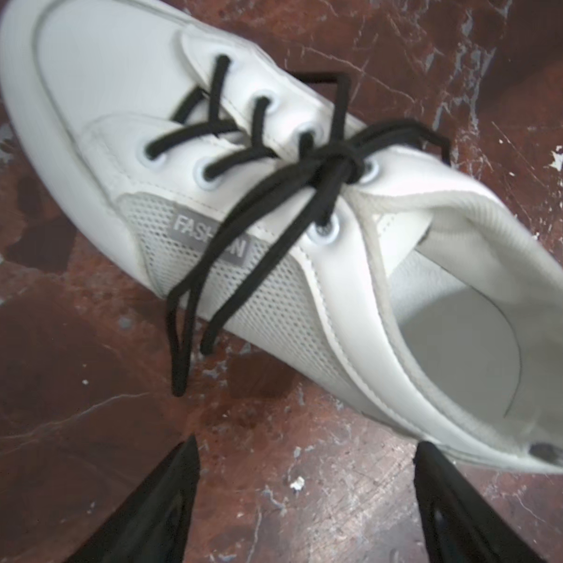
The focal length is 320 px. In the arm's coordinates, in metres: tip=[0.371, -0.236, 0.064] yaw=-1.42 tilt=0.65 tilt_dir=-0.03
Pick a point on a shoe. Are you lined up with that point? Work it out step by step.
Shoe: pixel (283, 216)
Spot straight below the gripper: (286, 420)
Error right in the picture ≈ -0.007 m
Error up in the picture ≈ 0.064 m
Picture right, in the arm's axes = (cos(yaw), sin(yaw)) = (cos(-1.42), sin(-1.42)) = (0.150, -0.989)
Picture up, in the arm's axes = (-sin(yaw), cos(yaw)) = (0.989, 0.150)
Move = error right × picture right + error up × picture up = -0.007 × (0.150, -0.989) + 0.064 × (0.989, 0.150) = (0.062, 0.017) m
Target = tip + move = (0.371, -0.236) + (0.062, 0.017) = (0.433, -0.219) m
Length of the move = √(0.062² + 0.017²) = 0.064 m
Lined up (within 0.02 m)? 0.064 ≥ 0.02, so no
